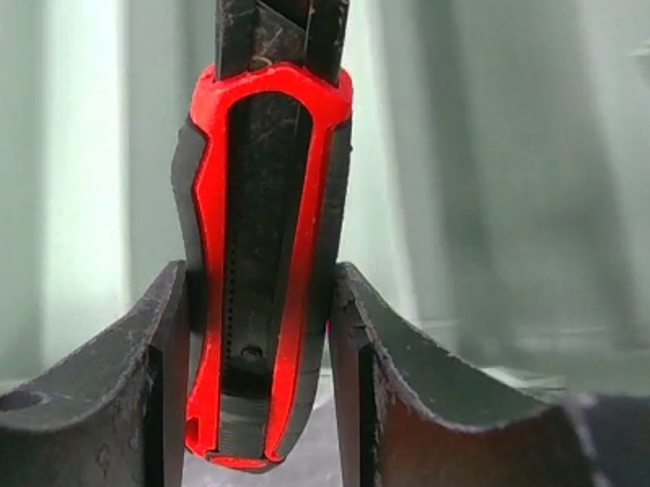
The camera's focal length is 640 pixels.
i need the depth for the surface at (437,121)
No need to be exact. The surface at (437,121) sits about 19 in away.
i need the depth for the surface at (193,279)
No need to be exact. The surface at (193,279) sits about 5 in away.
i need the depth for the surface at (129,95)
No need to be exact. The surface at (129,95) sits about 13 in away.
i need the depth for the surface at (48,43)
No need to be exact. The surface at (48,43) sits about 18 in away.
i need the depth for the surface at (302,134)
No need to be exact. The surface at (302,134) sits about 4 in away.
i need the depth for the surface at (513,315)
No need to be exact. The surface at (513,315) sits about 17 in away.
